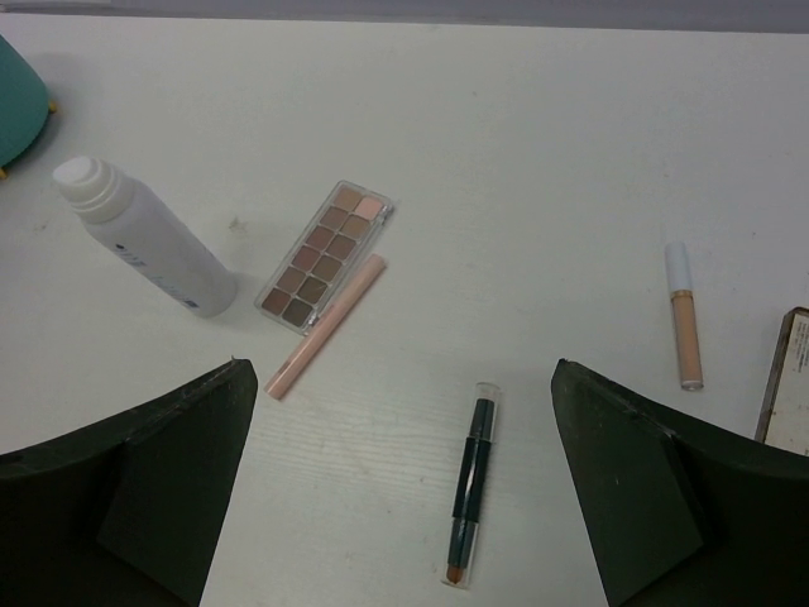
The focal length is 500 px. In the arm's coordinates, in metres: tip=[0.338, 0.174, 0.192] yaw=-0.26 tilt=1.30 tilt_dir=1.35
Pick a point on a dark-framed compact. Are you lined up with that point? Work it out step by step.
Dark-framed compact: pixel (789, 397)
Going straight down, the gripper lands at: (443, 460)
Error right in the picture ≈ 0.212 m
Error up in the picture ≈ 0.032 m
Picture right, in the arm's axes = (cos(yaw), sin(yaw)) = (cos(-0.26), sin(-0.26)) = (0.966, -0.257)
Picture up, in the arm's axes = (-sin(yaw), cos(yaw)) = (0.257, 0.966)
Move = error right × picture right + error up × picture up = 0.212 × (0.966, -0.257) + 0.032 × (0.257, 0.966) = (0.213, -0.024) m
New position = tip + move = (0.338, 0.174) + (0.213, -0.024) = (0.551, 0.150) m
Distance to move = √(0.213² + (-0.024)²) = 0.214 m
Lined up (within 0.02 m)? 0.214 ≥ 0.02, so no
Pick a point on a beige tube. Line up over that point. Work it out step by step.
Beige tube: pixel (684, 316)
Going straight down, the gripper lands at: (443, 460)
Error right in the picture ≈ 0.163 m
Error up in the picture ≈ 0.087 m
Picture right, in the arm's axes = (cos(yaw), sin(yaw)) = (cos(-0.26), sin(-0.26)) = (0.966, -0.257)
Picture up, in the arm's axes = (-sin(yaw), cos(yaw)) = (0.257, 0.966)
Move = error right × picture right + error up × picture up = 0.163 × (0.966, -0.257) + 0.087 × (0.257, 0.966) = (0.180, 0.042) m
New position = tip + move = (0.338, 0.174) + (0.180, 0.042) = (0.518, 0.216) m
Distance to move = √(0.180² + 0.042²) = 0.185 m
Lined up already (within 0.02 m)? 0.185 ≥ 0.02, so no
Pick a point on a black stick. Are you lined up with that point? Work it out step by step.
Black stick: pixel (472, 487)
Going straight down, the gripper lands at: (443, 460)
Error right in the picture ≈ 0.017 m
Error up in the picture ≈ -0.018 m
Picture right, in the arm's axes = (cos(yaw), sin(yaw)) = (cos(-0.26), sin(-0.26)) = (0.966, -0.257)
Picture up, in the arm's axes = (-sin(yaw), cos(yaw)) = (0.257, 0.966)
Move = error right × picture right + error up × picture up = 0.017 × (0.966, -0.257) + (-0.018) × (0.257, 0.966) = (0.012, -0.022) m
New position = tip + move = (0.338, 0.174) + (0.012, -0.022) = (0.350, 0.152) m
Distance to move = √(0.012² + (-0.022)²) = 0.025 m
Lined up (within 0.02 m)? 0.025 ≥ 0.02, so no
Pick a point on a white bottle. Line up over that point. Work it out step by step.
White bottle: pixel (147, 242)
Going straight down, the gripper lands at: (443, 460)
Error right in the picture ≈ -0.169 m
Error up in the picture ≈ 0.115 m
Picture right, in the arm's axes = (cos(yaw), sin(yaw)) = (cos(-0.26), sin(-0.26)) = (0.966, -0.257)
Picture up, in the arm's axes = (-sin(yaw), cos(yaw)) = (0.257, 0.966)
Move = error right × picture right + error up × picture up = -0.169 × (0.966, -0.257) + 0.115 × (0.257, 0.966) = (-0.134, 0.155) m
New position = tip + move = (0.338, 0.174) + (-0.134, 0.155) = (0.204, 0.329) m
Distance to move = √((-0.134)² + 0.155²) = 0.205 m
Lined up already (within 0.02 m)? 0.205 ≥ 0.02, so no
